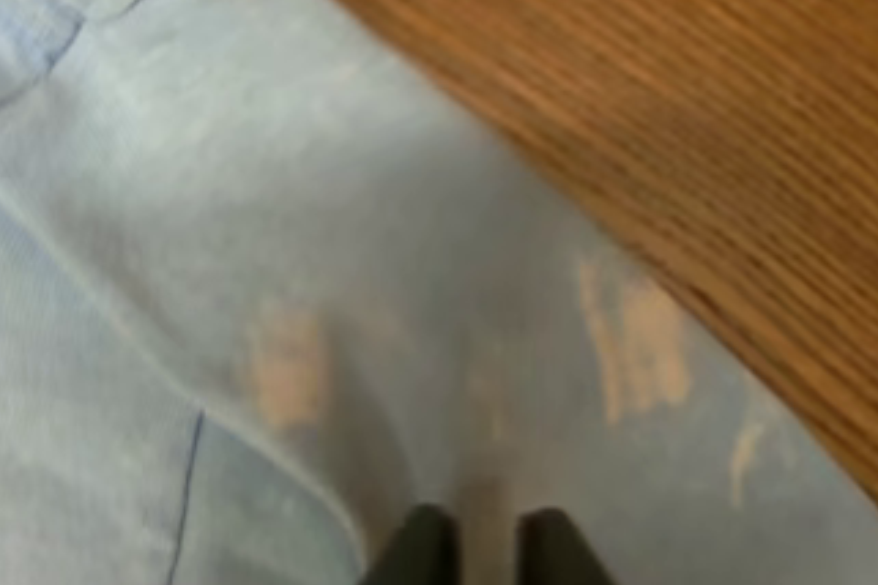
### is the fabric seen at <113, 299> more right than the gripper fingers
No.

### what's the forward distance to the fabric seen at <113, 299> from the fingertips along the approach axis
Approx. 3.5cm.

